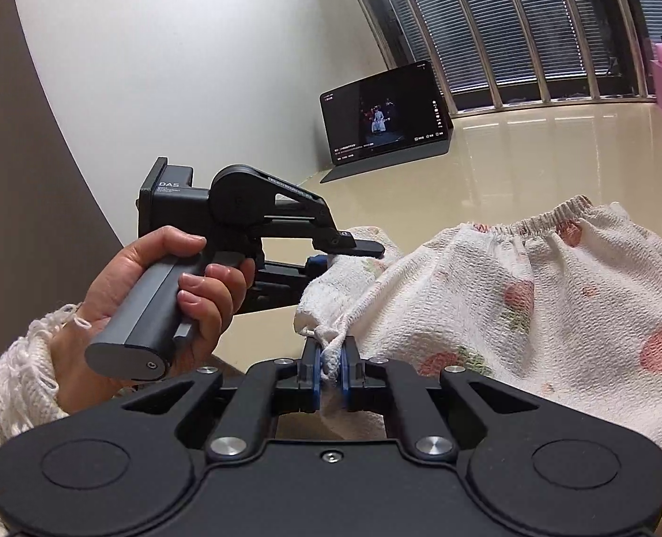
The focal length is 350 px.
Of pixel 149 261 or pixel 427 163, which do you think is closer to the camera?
pixel 149 261

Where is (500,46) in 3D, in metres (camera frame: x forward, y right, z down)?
(0.651, 0.412, -0.533)

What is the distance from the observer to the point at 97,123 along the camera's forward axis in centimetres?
46.9

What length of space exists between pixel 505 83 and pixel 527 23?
0.18 metres

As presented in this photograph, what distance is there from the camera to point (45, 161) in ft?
1.39

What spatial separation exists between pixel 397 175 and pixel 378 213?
0.485 feet

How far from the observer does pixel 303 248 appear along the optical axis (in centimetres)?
50.2

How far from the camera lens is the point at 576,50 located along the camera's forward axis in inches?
21.59

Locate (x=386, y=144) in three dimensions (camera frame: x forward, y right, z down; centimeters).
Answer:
(74.0, 12.3, -27.4)

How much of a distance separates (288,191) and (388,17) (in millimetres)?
877

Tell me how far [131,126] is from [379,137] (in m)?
0.52

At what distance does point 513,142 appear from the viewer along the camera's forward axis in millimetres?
532

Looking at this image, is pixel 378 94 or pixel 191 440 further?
pixel 378 94

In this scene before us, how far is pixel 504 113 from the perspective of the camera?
0.70 m

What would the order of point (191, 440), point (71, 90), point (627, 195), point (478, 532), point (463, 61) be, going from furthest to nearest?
point (463, 61) > point (71, 90) > point (627, 195) > point (191, 440) > point (478, 532)

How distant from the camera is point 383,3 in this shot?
2.546 ft

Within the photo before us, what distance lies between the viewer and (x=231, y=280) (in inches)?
8.23

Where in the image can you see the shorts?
(548,308)
